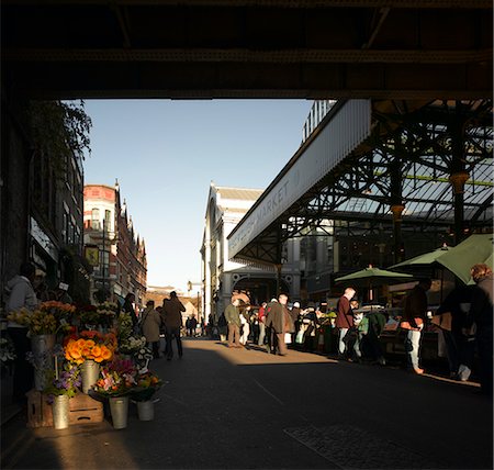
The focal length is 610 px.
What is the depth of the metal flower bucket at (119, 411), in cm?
653.1
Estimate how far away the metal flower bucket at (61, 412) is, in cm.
656.2
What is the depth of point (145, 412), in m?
6.957
